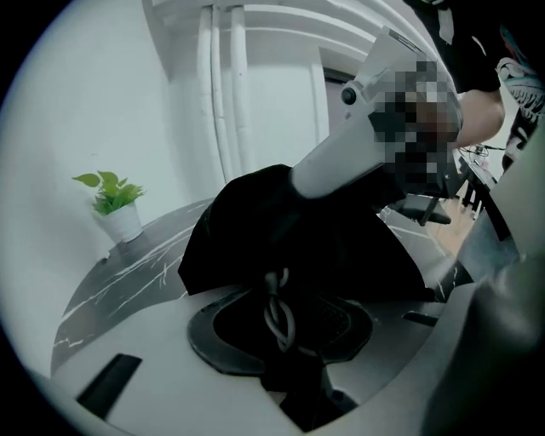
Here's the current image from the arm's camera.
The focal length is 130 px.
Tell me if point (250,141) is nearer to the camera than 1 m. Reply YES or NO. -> YES
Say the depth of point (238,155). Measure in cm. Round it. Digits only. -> 64
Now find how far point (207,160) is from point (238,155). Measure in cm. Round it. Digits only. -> 17
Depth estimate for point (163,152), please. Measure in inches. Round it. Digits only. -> 21
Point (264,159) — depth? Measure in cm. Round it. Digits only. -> 81
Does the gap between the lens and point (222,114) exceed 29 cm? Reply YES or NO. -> YES
